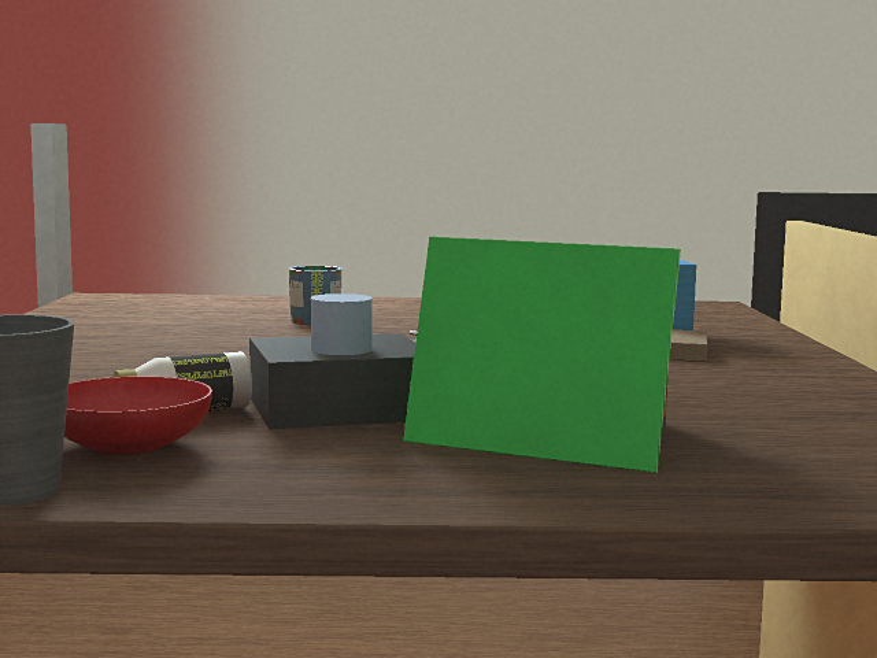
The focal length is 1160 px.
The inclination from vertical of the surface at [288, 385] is 0°.
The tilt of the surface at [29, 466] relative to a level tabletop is 83°.
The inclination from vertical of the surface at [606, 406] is 16°.
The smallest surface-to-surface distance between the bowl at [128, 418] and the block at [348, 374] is 5 cm.
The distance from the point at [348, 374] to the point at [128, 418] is 18 cm.
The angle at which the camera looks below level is 9°.
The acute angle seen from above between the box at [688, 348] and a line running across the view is 78°.
